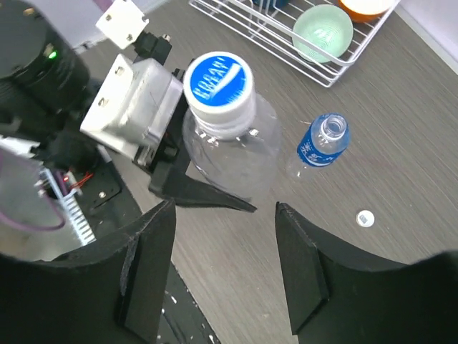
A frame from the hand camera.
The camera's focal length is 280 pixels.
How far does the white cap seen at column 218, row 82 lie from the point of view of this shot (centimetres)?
Looks like 11.4cm.

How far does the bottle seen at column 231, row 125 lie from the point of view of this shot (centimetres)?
Looks like 12.3cm.

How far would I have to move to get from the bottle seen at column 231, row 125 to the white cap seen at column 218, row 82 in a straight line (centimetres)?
Close to 1.9cm.

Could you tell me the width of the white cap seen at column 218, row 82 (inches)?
Around 1.1in, I'd say.

